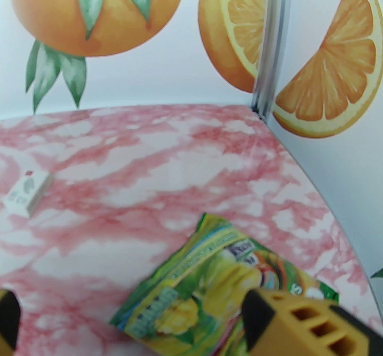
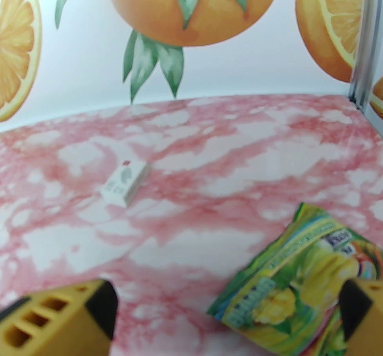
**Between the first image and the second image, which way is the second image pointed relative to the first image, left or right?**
left

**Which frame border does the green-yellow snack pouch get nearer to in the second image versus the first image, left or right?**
right

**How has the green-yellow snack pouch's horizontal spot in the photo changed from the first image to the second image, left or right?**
right

